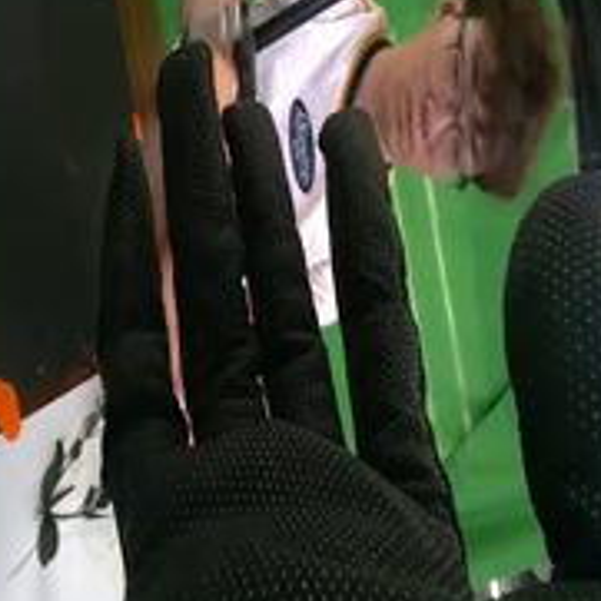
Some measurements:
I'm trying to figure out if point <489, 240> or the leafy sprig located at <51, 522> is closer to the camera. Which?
the leafy sprig located at <51, 522>
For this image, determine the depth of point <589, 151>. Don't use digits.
eighty-six inches
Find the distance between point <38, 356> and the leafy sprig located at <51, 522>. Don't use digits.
two inches
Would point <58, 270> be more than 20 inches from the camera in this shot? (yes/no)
no
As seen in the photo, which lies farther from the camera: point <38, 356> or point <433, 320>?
point <433, 320>
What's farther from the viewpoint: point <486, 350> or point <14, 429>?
point <486, 350>
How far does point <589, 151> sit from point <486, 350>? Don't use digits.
fifty-five inches
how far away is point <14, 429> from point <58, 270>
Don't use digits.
three inches
